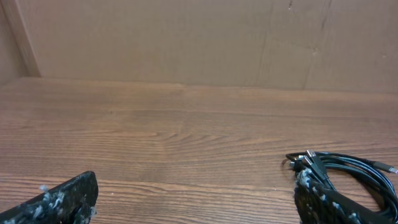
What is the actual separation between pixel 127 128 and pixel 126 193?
0.528 ft

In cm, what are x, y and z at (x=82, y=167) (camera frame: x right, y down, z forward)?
(-18.5, 8.8, 32.2)

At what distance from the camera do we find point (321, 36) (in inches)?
21.57

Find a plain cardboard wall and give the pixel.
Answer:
(185, 36)

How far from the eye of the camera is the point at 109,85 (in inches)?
23.64

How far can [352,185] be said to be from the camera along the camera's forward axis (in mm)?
307

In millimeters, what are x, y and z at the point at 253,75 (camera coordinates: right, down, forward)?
(163, -108, 609)

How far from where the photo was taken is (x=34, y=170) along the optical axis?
315 mm

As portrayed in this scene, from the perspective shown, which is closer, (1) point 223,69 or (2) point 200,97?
(2) point 200,97

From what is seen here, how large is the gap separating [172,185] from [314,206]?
0.243m

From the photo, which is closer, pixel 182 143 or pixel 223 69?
pixel 182 143

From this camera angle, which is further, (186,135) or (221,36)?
(221,36)

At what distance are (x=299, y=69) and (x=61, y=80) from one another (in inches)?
28.20

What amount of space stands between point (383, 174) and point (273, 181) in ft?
0.522

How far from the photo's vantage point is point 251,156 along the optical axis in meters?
0.356

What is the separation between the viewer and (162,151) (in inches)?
14.17

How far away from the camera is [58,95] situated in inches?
21.18

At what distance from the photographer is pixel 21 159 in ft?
1.089
